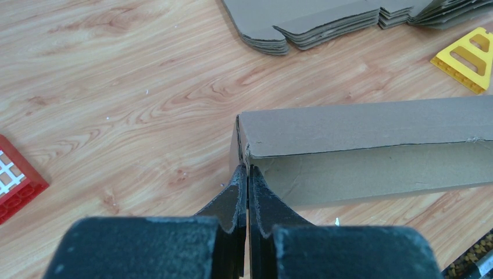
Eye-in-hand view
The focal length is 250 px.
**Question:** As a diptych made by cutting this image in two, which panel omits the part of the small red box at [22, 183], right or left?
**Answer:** Right.

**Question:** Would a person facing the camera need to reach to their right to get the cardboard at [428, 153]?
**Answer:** No.

